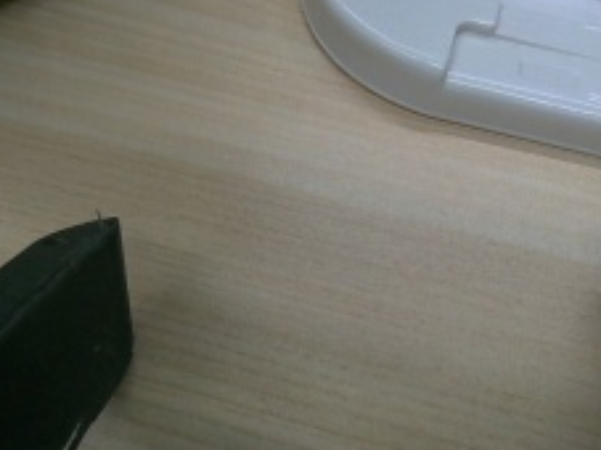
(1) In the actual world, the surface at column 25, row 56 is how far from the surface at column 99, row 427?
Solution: 8 cm
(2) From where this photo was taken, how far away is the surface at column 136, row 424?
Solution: 10 cm
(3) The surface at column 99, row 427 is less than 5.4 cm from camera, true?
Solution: nope
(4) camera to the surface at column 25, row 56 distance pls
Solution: 13 cm
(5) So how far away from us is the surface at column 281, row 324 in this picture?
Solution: 10 cm
